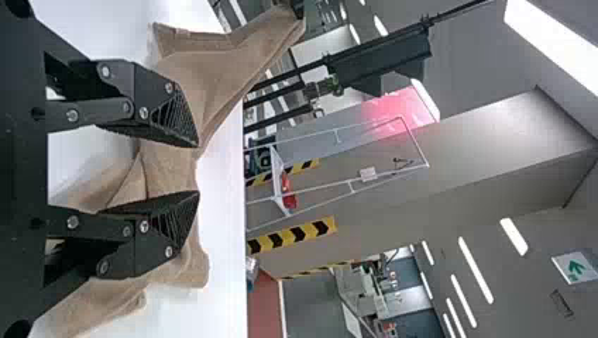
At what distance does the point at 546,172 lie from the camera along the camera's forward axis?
7.206 ft

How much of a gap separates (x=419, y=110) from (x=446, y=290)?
8211 mm

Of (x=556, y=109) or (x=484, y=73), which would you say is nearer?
(x=556, y=109)

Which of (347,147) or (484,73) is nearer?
(347,147)

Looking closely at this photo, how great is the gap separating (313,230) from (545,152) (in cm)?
173.9

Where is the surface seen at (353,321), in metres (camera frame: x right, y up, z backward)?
(1.141, -3.548, -7.005)

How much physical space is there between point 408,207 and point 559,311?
2.499 m

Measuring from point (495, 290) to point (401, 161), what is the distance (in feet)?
14.382

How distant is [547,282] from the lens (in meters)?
3.303

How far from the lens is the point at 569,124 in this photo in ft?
7.182

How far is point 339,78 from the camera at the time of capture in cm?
236.0

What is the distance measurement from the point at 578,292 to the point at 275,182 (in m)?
3.002

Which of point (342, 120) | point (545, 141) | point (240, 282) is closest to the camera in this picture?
point (240, 282)

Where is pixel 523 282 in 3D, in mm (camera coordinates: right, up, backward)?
(2816, -1468, -3877)

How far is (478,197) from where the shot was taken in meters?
2.336

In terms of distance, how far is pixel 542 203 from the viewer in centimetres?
254.5

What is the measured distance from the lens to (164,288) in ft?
1.252

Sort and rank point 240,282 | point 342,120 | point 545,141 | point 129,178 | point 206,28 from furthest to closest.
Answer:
point 342,120, point 545,141, point 206,28, point 240,282, point 129,178

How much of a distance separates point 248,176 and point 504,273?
13.366ft

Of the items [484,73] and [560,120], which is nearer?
[560,120]

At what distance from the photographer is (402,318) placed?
13.290 m

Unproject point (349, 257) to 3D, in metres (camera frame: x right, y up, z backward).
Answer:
(0.418, -0.824, -2.819)

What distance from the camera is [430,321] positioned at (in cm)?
1295.5
